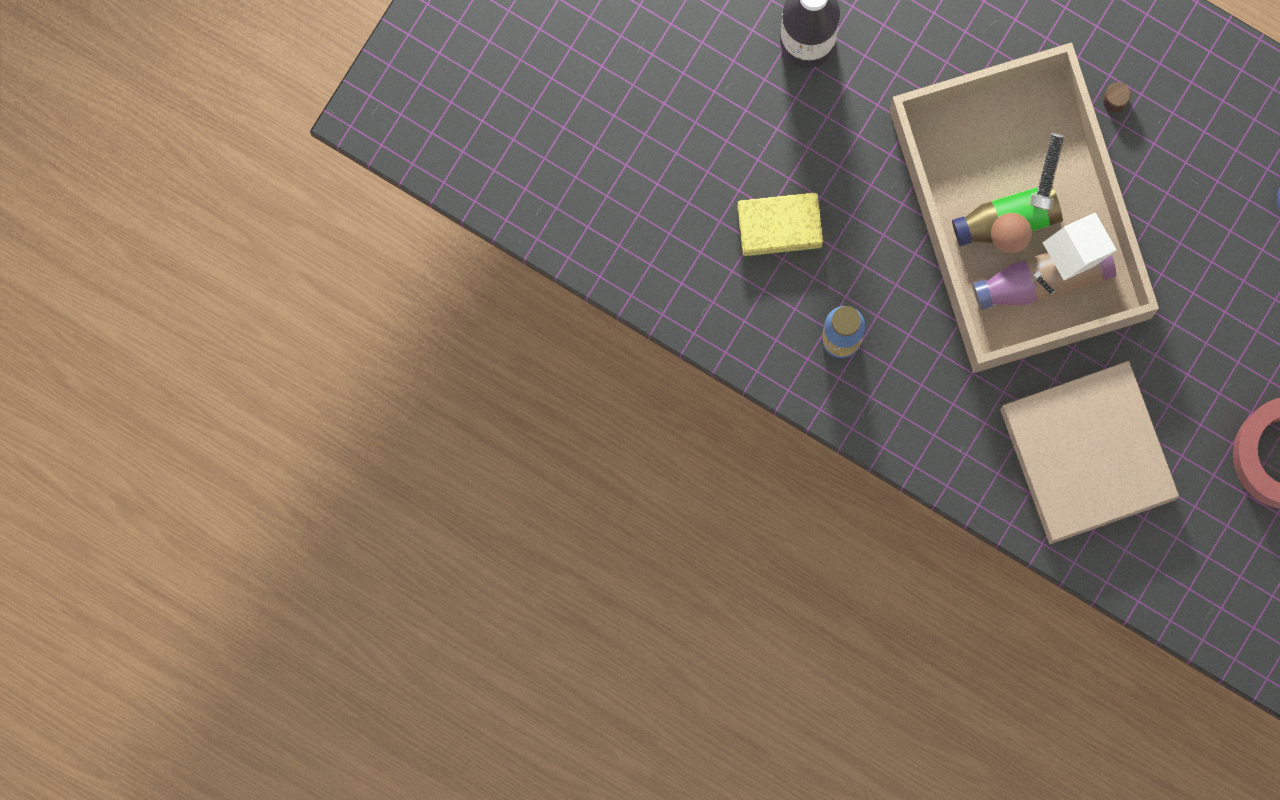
measured depth of the cube near (1079,246):
14.5 ft
measured depth of the bottle near (843,332):
14.4 ft
measured depth of the surface at (954,151):
15.0 ft
measured depth of the box near (1089,452):
14.7 ft
measured depth of the surface at (1068,217):
14.9 ft
measured depth of the surface at (1141,136):
15.0 ft
the surface at (810,39) z-depth:
14.5 ft
camera-to-surface at (994,629) distance:
16.8 ft
